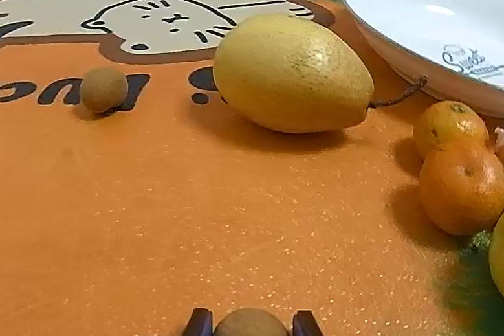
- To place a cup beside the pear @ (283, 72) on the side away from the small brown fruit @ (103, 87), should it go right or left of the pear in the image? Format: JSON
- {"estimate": "right"}
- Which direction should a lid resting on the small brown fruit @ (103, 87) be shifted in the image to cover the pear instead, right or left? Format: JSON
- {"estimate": "right"}
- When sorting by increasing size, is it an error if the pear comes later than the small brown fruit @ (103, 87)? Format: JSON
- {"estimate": "no"}
